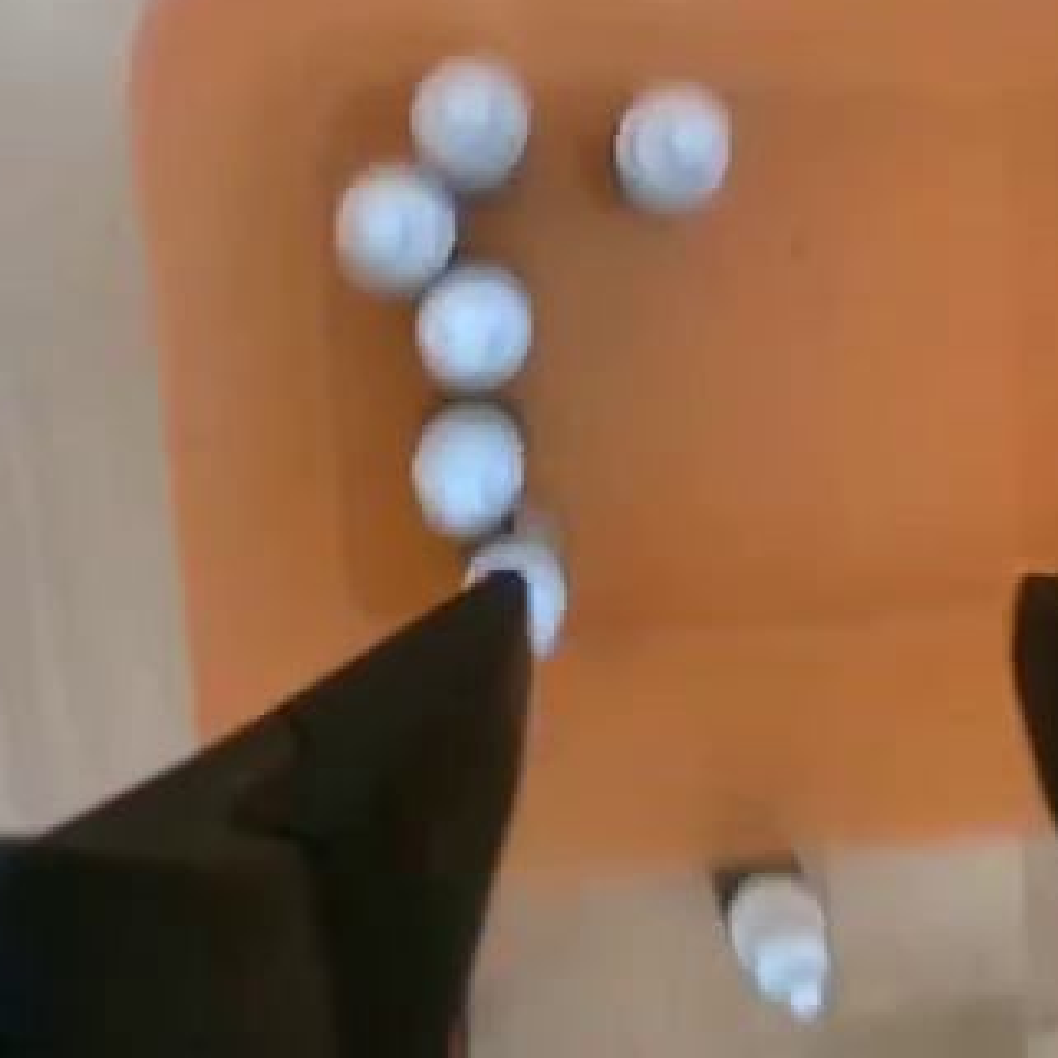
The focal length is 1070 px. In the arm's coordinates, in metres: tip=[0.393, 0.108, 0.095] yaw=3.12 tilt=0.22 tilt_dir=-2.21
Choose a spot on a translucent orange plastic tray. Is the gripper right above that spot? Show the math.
Translucent orange plastic tray: at (954, 301)
Going straight down, the gripper lands at: (670, 467)
Offset right in the picture: about 0.056 m
Offset up in the picture: about 0.032 m
Picture right, in the arm's axes = (cos(yaw), sin(yaw)) = (cos(3.12), sin(3.12)) = (-1.000, 0.022)
Picture up, in the arm's axes = (-sin(yaw), cos(yaw)) = (-0.022, -1.000)
Move = offset right * picture right + offset up * picture up = 0.056 * (-1.000, 0.022) + 0.032 * (-0.022, -1.000) = (-0.057, -0.031) m
Target = tip + move = (0.393, 0.108) + (-0.057, -0.031) = (0.336, 0.077) m
Distance to move = sqrt((-0.057)^2 + (-0.031)^2) = 0.065 m
Lined up (within 0.02 m)? 0.065 >= 0.02, so no
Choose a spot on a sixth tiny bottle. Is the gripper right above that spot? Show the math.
Sixth tiny bottle: at (779, 934)
Going straight down, the gripper lands at: (670, 467)
Offset right in the picture: about 0.016 m
Offset up in the picture: about -0.083 m
Picture right, in the arm's axes = (cos(yaw), sin(yaw)) = (cos(3.12), sin(3.12)) = (-1.000, 0.022)
Picture up, in the arm's axes = (-sin(yaw), cos(yaw)) = (-0.022, -1.000)
Move = offset right * picture right + offset up * picture up = 0.016 * (-1.000, 0.022) + (-0.083) * (-0.022, -1.000) = (-0.014, 0.083) m
Target = tip + move = (0.393, 0.108) + (-0.014, 0.083) = (0.379, 0.191) m
Distance to move = sqrt((-0.014)^2 + 0.083^2) = 0.084 m
Lined up (within 0.02 m)? 0.084 >= 0.02, so no
